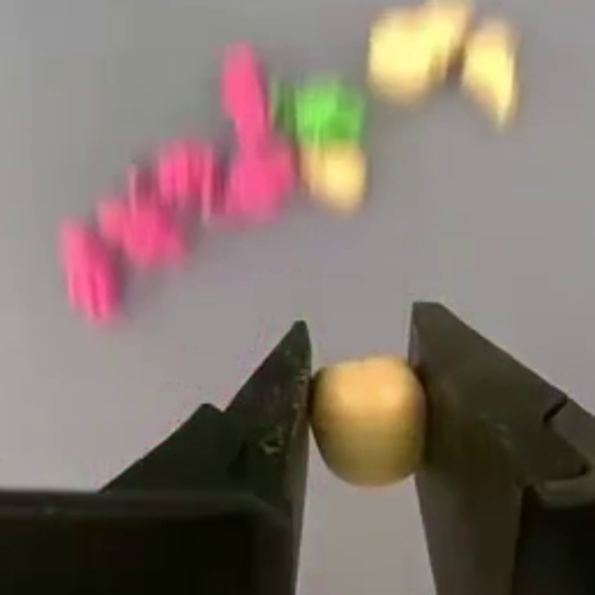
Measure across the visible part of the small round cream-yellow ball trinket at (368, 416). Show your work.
Real span ≈ 1.6 cm
Edges: (368, 358), (368, 485)
Apparent span = 485 - 358 = 127 px
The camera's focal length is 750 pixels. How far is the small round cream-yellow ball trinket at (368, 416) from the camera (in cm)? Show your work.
Distance from the camera = focal length * real span / apparent span = 750 * 1.6 / 127 = 9.4 cm
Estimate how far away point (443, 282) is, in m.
0.234
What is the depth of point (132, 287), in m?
0.278
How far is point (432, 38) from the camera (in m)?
0.241
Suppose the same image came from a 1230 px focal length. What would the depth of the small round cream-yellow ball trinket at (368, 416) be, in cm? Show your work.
Distance from the camera = focal length * real span / apparent span = 1230 * 1.6 / 127 = 15.5 cm
